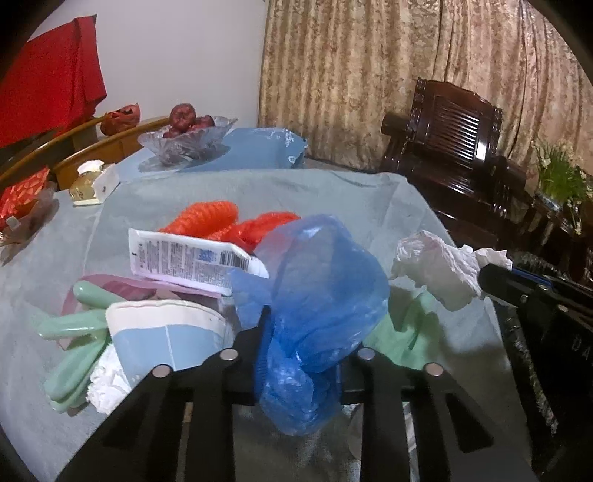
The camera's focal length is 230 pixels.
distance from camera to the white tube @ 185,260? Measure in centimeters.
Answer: 16.9
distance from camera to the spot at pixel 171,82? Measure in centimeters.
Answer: 114.8
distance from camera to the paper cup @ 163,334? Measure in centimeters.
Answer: 10.7
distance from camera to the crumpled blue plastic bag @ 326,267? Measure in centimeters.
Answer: 10.2
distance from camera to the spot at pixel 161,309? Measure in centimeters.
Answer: 11.8
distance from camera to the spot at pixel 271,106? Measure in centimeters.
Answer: 199.2
